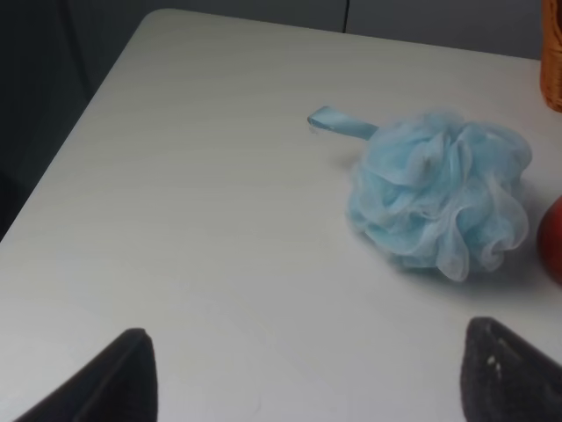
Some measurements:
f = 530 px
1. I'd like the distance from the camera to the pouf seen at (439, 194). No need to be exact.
approximately 344 mm
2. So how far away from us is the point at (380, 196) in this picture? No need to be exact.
approximately 367 mm
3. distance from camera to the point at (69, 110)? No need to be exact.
approximately 1202 mm
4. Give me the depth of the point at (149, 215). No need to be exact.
approximately 425 mm
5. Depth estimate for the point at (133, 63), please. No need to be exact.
approximately 589 mm
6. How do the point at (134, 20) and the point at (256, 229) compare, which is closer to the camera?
the point at (256, 229)
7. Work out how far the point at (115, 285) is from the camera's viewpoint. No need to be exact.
approximately 374 mm
